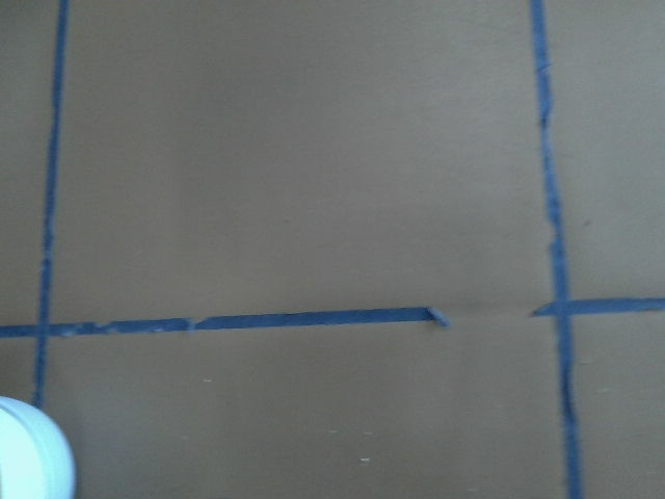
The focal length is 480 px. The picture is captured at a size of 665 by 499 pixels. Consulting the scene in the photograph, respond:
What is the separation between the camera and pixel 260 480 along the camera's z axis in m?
0.35

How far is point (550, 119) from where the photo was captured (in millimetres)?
353

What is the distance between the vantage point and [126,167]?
39.9cm

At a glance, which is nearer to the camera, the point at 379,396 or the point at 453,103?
the point at 379,396

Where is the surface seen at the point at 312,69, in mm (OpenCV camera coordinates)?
(-17, -144, 387)

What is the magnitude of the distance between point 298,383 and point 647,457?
0.24m

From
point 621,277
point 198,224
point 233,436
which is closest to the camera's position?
point 621,277

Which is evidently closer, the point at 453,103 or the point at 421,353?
the point at 421,353

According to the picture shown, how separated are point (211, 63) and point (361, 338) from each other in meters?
0.26

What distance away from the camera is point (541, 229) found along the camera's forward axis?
34.3 centimetres

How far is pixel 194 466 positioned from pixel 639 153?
1.291ft

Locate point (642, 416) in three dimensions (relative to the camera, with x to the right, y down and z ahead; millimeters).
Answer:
(205, 112, 317)

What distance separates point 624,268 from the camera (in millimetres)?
331

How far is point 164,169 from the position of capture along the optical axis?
394 millimetres

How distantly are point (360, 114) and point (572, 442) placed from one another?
0.28 metres

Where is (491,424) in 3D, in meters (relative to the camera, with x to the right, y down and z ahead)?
(0.108, 0.121, 0.329)

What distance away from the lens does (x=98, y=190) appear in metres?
0.40

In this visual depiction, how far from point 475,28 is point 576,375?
266mm

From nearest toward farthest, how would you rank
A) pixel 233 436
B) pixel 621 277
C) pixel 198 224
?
pixel 621 277 → pixel 233 436 → pixel 198 224

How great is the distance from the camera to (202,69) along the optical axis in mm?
402

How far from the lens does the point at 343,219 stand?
14.38 inches

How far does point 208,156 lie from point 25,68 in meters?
0.20
